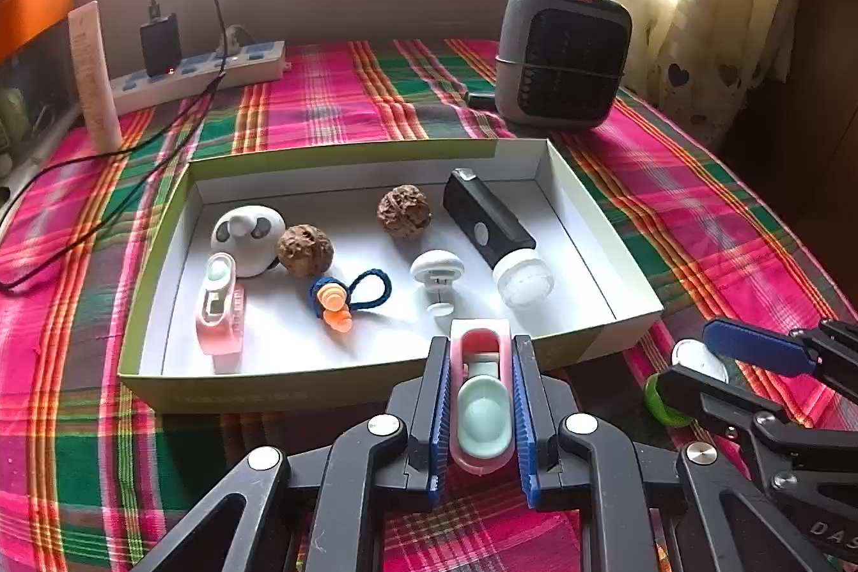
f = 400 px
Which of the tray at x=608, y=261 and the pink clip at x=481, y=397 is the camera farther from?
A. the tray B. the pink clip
A
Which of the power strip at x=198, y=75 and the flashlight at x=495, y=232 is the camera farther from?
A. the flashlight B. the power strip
B
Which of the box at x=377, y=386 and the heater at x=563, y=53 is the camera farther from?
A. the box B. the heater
B
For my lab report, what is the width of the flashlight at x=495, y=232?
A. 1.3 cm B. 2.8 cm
B
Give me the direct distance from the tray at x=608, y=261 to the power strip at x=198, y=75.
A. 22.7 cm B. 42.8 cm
B
